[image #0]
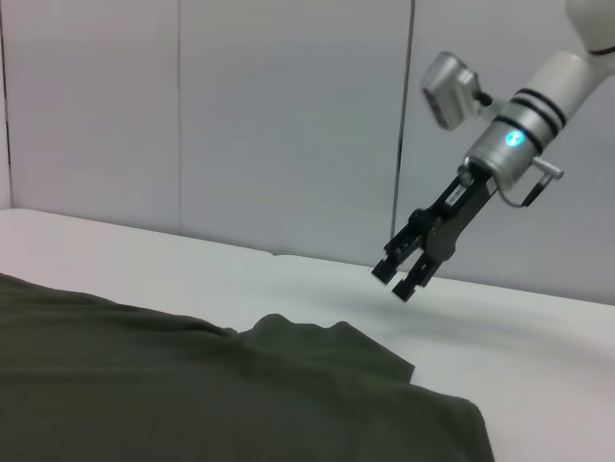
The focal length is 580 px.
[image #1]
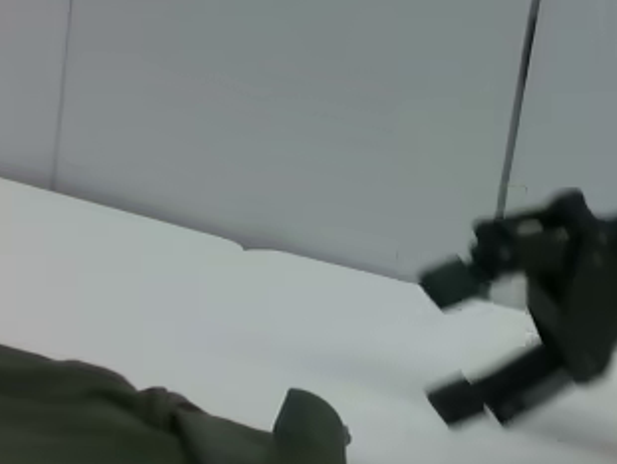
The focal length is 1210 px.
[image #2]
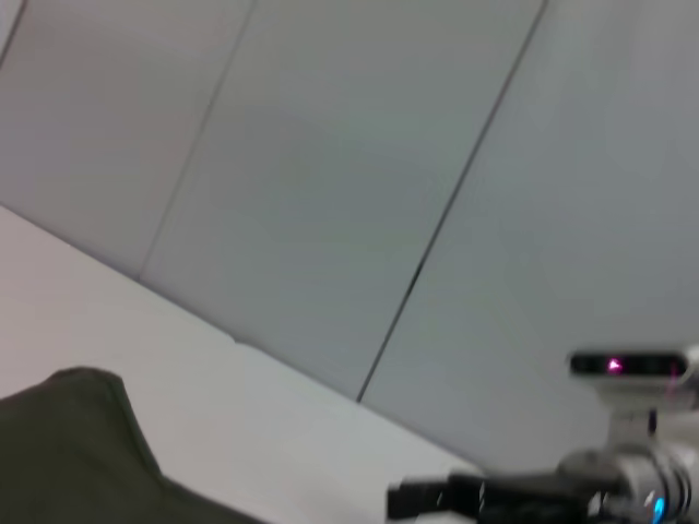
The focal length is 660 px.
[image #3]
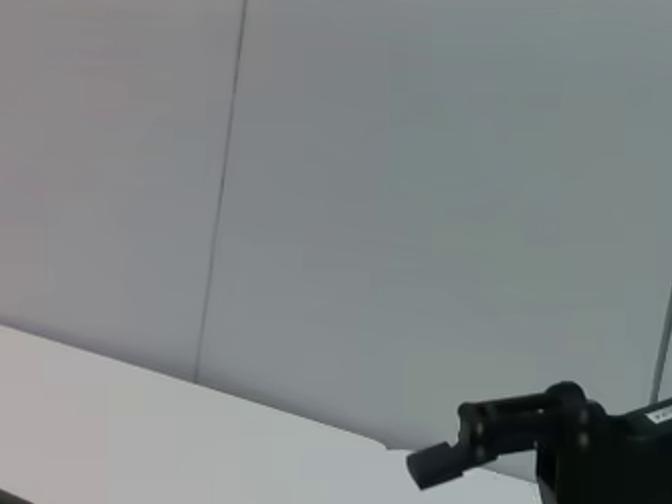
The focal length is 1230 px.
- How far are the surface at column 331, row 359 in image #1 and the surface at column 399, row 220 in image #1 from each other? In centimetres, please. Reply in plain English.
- The distance is about 20.3 cm.
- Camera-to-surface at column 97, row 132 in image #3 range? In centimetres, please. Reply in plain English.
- Looks like 105.0 cm.
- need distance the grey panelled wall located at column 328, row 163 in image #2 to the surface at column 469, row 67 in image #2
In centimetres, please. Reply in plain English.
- It's about 21.7 cm.
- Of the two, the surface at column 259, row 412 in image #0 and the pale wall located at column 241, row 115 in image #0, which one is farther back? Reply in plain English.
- It's the pale wall located at column 241, row 115 in image #0.
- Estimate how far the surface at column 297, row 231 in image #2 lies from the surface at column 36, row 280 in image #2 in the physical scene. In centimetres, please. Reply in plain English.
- 32.6 cm or so.
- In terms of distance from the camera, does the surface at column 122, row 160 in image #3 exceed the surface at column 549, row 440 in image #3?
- Yes.
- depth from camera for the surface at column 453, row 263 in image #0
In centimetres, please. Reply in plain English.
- About 85.2 cm from the camera.
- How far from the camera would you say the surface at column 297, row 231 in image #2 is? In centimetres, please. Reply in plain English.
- About 90.5 cm from the camera.
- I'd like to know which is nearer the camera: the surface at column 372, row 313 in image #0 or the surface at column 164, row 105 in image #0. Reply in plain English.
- Looks like the surface at column 372, row 313 in image #0.
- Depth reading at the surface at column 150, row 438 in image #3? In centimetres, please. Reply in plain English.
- 84.7 cm.
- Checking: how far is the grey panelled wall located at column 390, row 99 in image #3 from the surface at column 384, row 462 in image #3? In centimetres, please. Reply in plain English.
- Looks like 27.0 cm.
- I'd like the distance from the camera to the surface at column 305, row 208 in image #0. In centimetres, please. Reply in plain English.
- Around 92.3 cm.
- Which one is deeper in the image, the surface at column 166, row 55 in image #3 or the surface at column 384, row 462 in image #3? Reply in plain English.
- The surface at column 166, row 55 in image #3, it's more distant.
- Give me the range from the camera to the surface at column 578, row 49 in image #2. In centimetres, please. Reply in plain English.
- It's 80.2 cm away.
